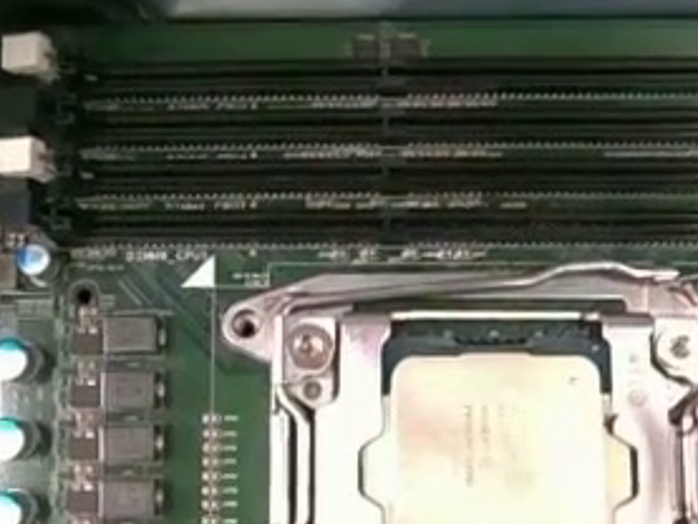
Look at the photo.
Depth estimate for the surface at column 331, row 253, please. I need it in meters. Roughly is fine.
~0.20 m
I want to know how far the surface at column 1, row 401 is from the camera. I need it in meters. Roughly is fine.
~0.19 m
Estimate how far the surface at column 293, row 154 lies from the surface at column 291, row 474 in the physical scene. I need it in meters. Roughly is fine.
~0.06 m
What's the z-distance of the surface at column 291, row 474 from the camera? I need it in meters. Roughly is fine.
~0.18 m
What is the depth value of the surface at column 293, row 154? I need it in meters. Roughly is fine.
~0.20 m
